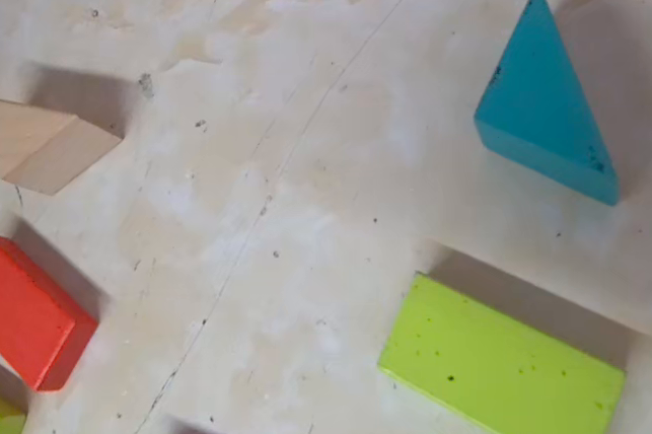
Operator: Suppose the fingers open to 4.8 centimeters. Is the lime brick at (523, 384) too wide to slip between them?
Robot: nope
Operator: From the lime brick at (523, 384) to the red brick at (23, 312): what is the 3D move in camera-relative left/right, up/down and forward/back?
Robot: 16.1 centimeters to the left, then 0.5 centimeters up, then 7.8 centimeters forward
